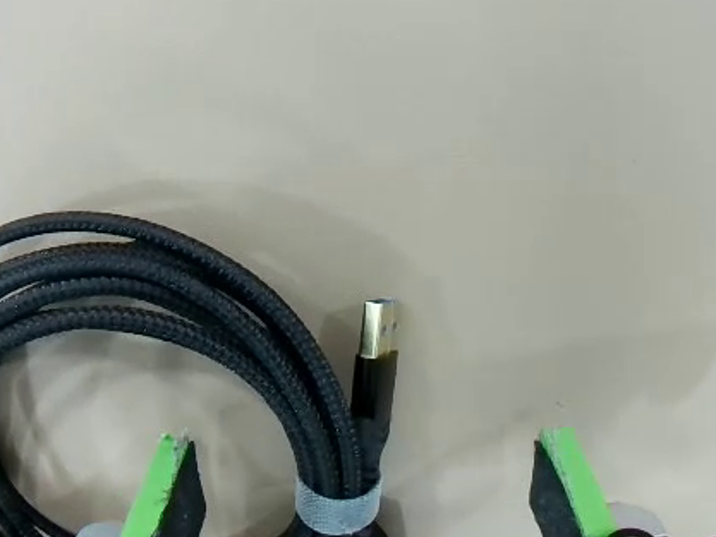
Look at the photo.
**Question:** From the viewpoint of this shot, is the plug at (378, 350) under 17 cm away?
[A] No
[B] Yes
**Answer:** B

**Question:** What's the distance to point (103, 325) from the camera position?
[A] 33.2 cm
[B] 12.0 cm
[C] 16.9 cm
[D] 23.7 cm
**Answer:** B

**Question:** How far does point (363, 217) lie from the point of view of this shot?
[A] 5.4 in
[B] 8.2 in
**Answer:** A

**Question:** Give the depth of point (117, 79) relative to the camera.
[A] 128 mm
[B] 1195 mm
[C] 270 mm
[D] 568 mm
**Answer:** A

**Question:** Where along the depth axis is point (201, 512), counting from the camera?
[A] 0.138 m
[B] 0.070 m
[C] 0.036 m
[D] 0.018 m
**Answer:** A

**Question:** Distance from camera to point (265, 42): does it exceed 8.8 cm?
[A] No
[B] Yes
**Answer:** B

